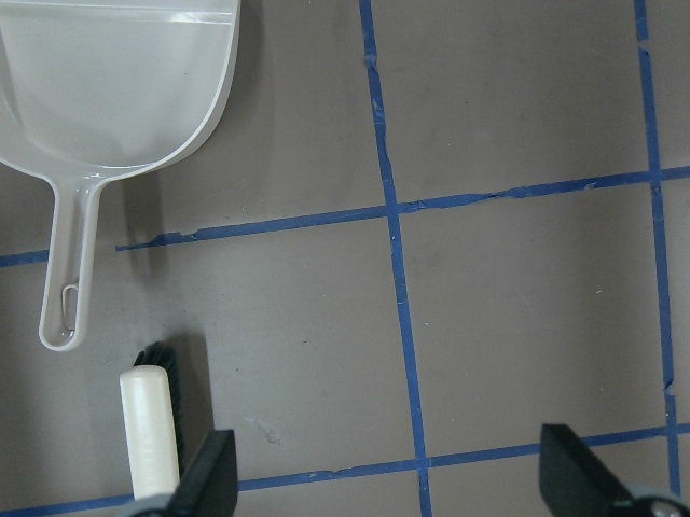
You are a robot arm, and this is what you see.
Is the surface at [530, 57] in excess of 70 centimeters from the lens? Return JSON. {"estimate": false}
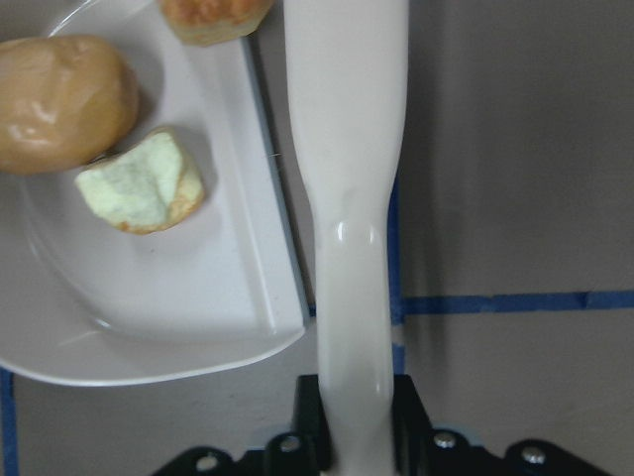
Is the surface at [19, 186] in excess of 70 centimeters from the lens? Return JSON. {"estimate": false}
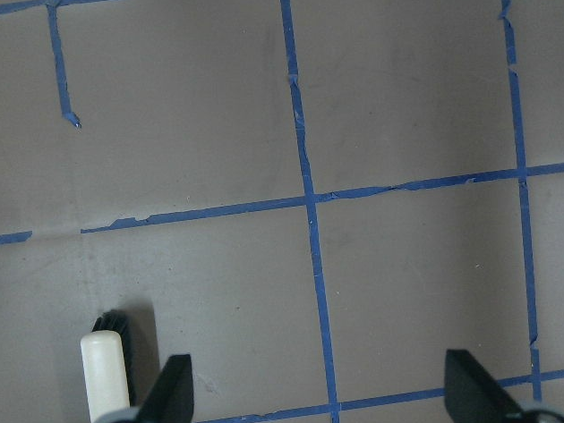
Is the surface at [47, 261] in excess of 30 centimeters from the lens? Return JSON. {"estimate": true}
